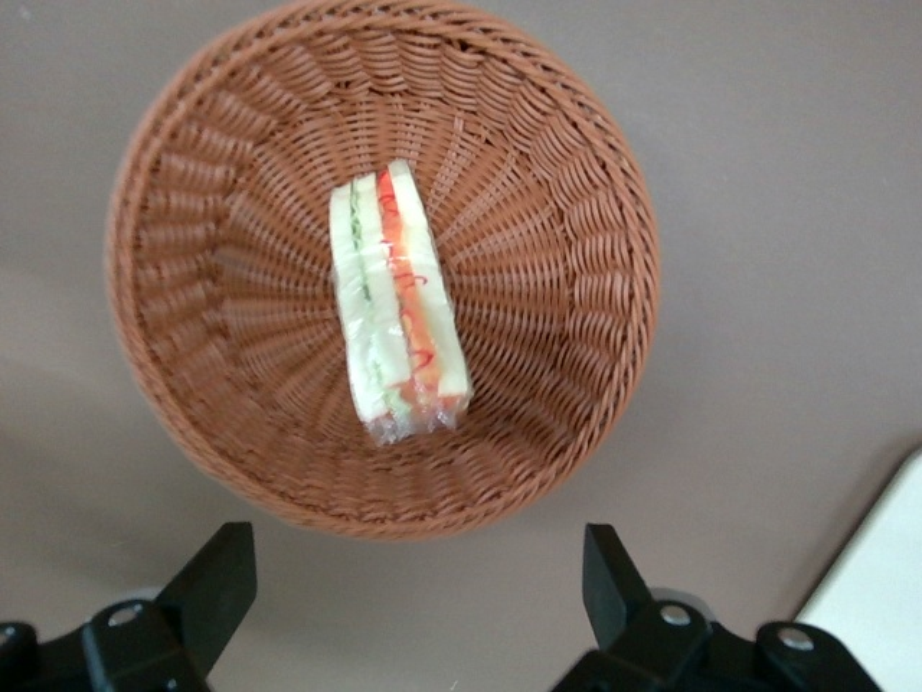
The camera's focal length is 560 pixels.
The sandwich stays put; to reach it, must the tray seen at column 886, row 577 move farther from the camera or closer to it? Closer
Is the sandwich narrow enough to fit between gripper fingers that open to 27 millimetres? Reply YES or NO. NO
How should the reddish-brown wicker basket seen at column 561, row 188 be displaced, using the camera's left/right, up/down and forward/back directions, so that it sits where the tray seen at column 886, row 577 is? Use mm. Right by 241 millimetres, down by 249 millimetres and forward by 75 millimetres
